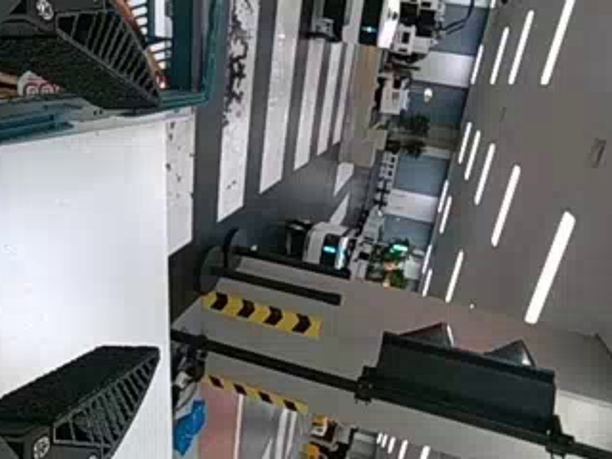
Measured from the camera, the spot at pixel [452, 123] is 14.2 metres away.
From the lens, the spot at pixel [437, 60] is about 13.9 metres away.
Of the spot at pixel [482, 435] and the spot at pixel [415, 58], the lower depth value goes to the spot at pixel [482, 435].
